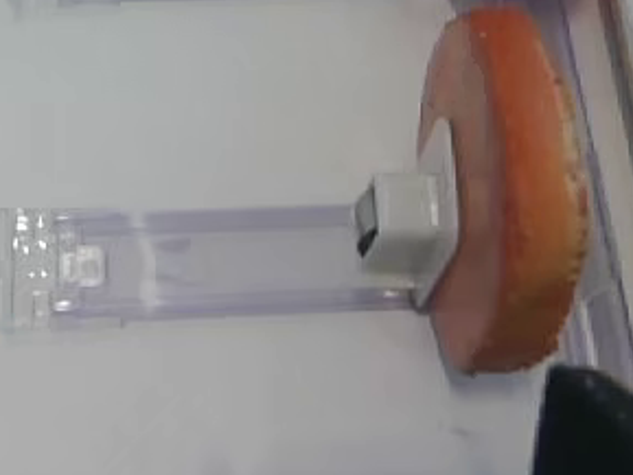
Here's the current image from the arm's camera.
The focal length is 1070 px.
Say the depth of the spot at pixel (x=123, y=58). [cm] Return JSON. -> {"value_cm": 34.8}
Say the depth of the spot at pixel (x=487, y=40). [cm] Return JSON. -> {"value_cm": 26.0}
Say the depth of the spot at pixel (x=312, y=20). [cm] Return JSON. -> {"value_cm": 36.0}
Say the depth of the spot at pixel (x=60, y=174). [cm] Return JSON. -> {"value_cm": 33.2}
